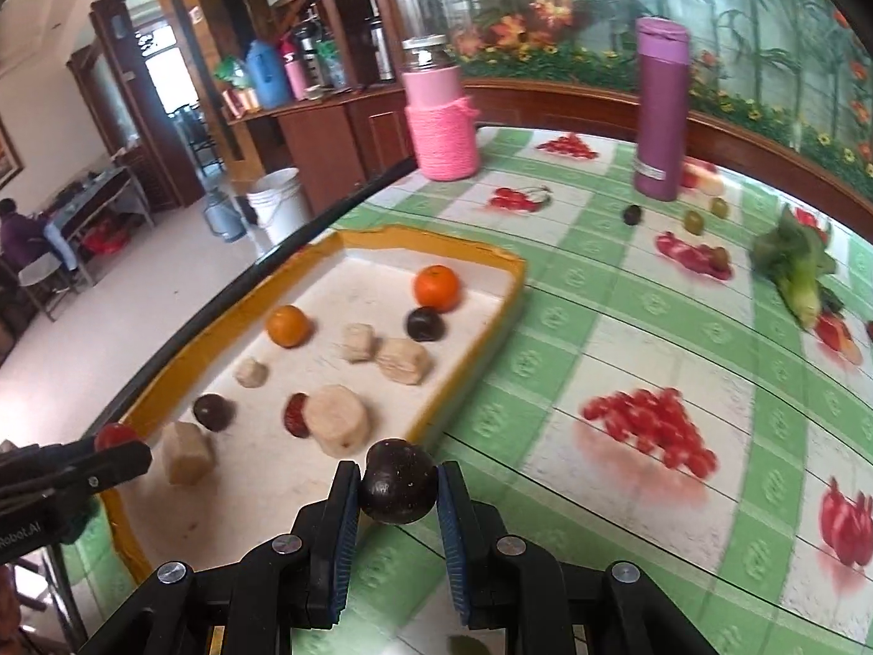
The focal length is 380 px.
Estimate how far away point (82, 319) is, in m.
2.223
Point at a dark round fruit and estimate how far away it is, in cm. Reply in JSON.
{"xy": [397, 482], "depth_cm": 10.9}
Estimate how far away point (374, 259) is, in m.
0.328
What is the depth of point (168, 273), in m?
2.177
